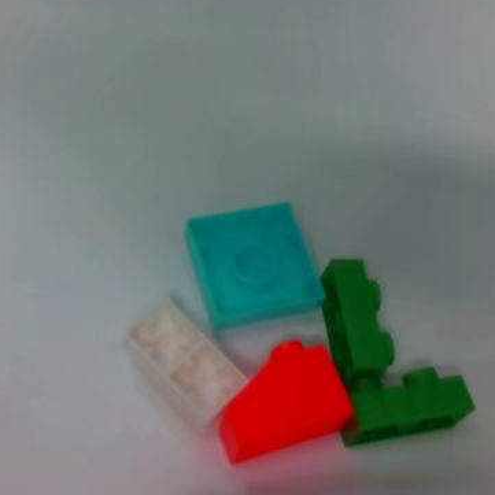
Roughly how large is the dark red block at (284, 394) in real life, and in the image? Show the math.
Physical size ≈ 3.1 cm
Endpoints: (225, 413), (339, 378)
Size in pixels = √((339 - 225)² + (413 - 378)²) = 119 px
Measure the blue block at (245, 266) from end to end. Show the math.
Physical size ≈ 3.3 cm
Endpoints: (198, 276), (309, 253)
Size in pixels = √((309 - 198)² + (276 - 253)²) = 113 px
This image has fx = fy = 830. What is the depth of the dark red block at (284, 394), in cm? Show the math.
Distance from the camera = focal length × physical size / size in pixels = 830 × 3.1 / 119 = 21.6 cm
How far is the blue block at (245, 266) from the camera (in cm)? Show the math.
Distance from the camera = focal length × physical size / size in pixels = 830 × 3.3 / 113 = 24.2 cm
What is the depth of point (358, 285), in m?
0.228
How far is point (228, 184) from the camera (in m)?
0.259
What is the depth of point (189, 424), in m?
0.214
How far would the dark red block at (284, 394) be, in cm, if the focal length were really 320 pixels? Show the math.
Distance from the camera = focal length × physical size / size in pixels = 320 × 3.1 / 119 = 8.3 cm
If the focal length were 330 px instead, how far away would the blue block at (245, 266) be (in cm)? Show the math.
Distance from the camera = focal length × physical size / size in pixels = 330 × 3.3 / 113 = 9.6 cm
